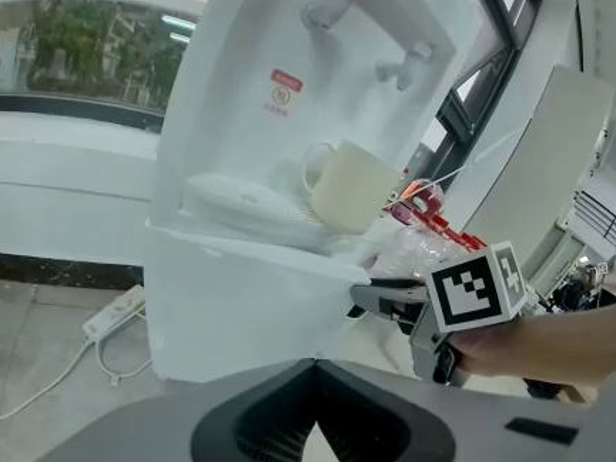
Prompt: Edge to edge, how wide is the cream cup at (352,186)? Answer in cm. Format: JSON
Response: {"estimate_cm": 10.9}

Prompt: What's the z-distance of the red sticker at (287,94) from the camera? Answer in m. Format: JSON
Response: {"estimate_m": 0.197}

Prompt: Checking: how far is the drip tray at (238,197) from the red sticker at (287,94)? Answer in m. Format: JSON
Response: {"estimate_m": 0.123}

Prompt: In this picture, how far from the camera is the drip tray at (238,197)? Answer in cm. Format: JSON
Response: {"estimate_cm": 20.7}

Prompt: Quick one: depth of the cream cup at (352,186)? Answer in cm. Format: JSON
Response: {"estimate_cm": 22.0}

